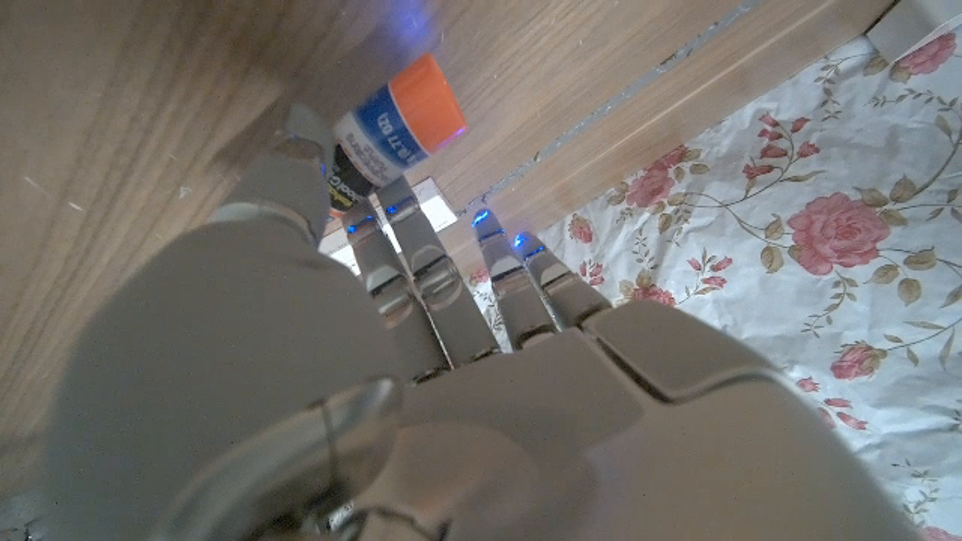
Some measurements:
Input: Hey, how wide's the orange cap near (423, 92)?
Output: Around 1.7 centimeters, I'd say.
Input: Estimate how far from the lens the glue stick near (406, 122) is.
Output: I'd estimate 11.1 centimeters.
